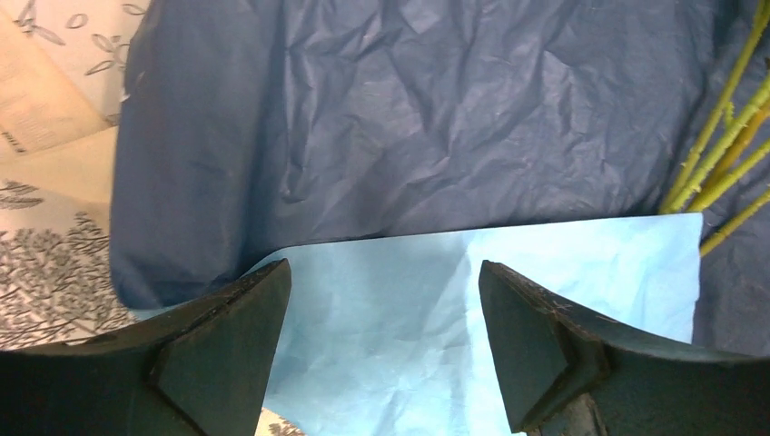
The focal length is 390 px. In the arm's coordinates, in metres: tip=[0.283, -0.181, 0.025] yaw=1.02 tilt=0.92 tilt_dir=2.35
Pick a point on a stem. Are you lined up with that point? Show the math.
Stem: at (717, 240)
Where the gripper would land if lowered straight down: (371, 267)
Error right in the image ≈ 0.192 m
Error up in the image ≈ 0.011 m
Image right, in the arm's axes = (cos(yaw), sin(yaw)) = (cos(1.02), sin(1.02)) = (0.523, 0.852)
Image up, in the arm's axes = (-sin(yaw), cos(yaw)) = (-0.852, 0.523)
Move = error right · image right + error up · image up = 0.192 · (0.523, 0.852) + 0.011 · (-0.852, 0.523) = (0.091, 0.169) m
Goal = tip + move = (0.283, -0.181) + (0.091, 0.169) = (0.374, -0.012) m
Distance to move = √(0.091² + 0.169²) = 0.192 m
Lined up (within 0.02 m)? 0.192 ≥ 0.02, so no
